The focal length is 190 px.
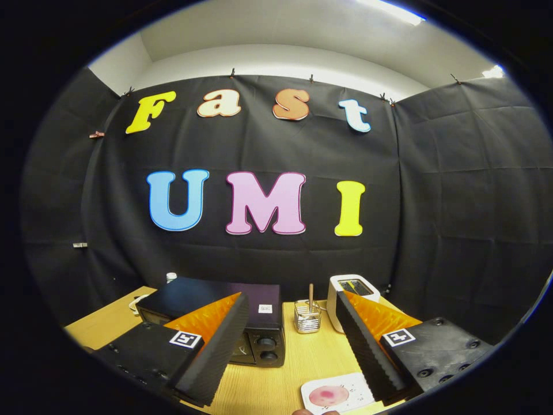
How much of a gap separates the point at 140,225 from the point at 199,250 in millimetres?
355

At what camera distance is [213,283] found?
472 mm

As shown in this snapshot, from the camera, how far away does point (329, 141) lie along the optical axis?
90.9cm

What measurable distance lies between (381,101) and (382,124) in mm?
260

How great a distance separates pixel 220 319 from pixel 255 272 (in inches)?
30.60

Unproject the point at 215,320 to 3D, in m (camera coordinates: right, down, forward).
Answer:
(-0.039, 0.077, 0.091)

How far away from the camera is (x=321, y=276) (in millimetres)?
855

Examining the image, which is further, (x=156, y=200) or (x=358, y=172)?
(x=358, y=172)

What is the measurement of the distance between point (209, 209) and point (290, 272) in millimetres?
500

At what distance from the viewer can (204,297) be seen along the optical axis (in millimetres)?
378

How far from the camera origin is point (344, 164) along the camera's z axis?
2.970 feet

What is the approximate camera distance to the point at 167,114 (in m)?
0.796

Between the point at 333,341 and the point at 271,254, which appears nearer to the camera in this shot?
the point at 333,341

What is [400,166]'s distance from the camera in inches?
37.28

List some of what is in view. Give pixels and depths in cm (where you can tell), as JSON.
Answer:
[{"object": "small bottle cap", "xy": [171, 276]}, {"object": "black toaster oven", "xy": [265, 321], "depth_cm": 29.4}, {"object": "white plate", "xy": [345, 393]}, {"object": "wooden table", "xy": [319, 352], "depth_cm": 34.4}, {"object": "white slot toaster", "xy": [336, 309]}]

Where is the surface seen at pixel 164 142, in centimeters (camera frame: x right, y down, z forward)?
(-58.3, -38.3, 79.4)

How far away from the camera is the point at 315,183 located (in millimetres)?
878
